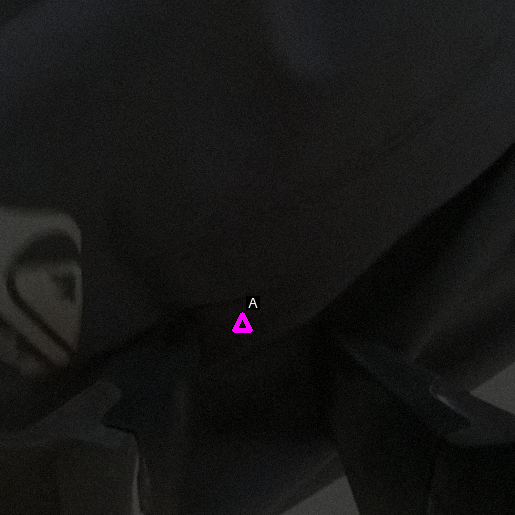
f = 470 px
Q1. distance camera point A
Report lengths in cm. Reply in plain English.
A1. The camera is 10 cm from point A.

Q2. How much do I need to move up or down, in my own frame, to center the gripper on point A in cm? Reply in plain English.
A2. Move 1 cm up.

